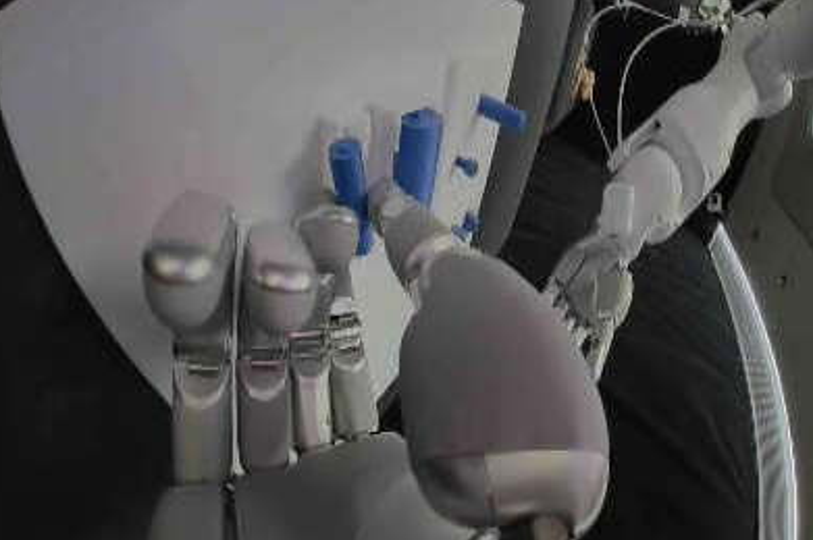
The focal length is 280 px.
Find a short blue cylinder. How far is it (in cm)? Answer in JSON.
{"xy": [416, 156], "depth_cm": 13.9}
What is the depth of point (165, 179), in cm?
7.7
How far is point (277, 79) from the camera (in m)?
0.09
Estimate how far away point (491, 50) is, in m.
0.21
